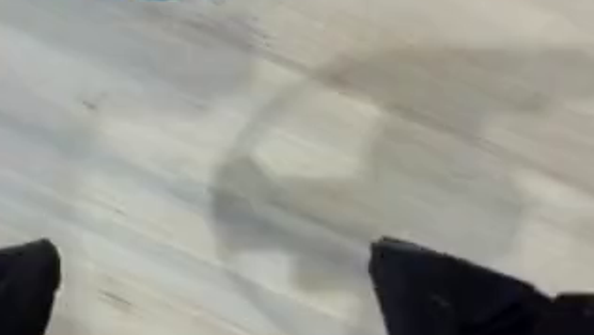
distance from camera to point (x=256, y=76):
0.464 metres
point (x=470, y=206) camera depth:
0.476 metres
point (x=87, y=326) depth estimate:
0.490 metres
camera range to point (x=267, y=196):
0.476 metres
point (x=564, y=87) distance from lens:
0.465 metres
